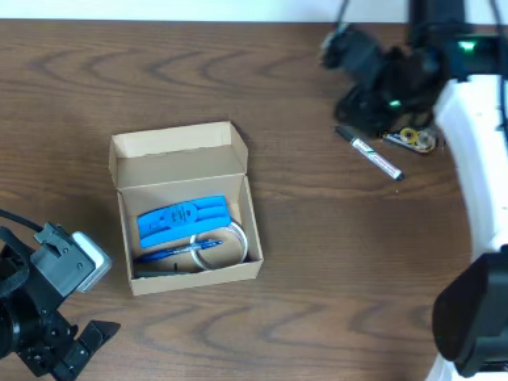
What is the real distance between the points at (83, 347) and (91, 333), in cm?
1.6
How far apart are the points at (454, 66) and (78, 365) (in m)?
0.443
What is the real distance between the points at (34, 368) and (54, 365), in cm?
1.8
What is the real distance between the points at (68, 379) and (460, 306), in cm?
35.4
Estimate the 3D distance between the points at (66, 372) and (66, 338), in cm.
4.9
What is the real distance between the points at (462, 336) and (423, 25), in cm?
33.6
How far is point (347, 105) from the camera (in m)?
0.726
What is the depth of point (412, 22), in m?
0.646
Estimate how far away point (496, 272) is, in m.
0.459
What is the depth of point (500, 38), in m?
0.570
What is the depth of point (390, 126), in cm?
74.1
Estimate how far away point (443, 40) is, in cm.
56.7
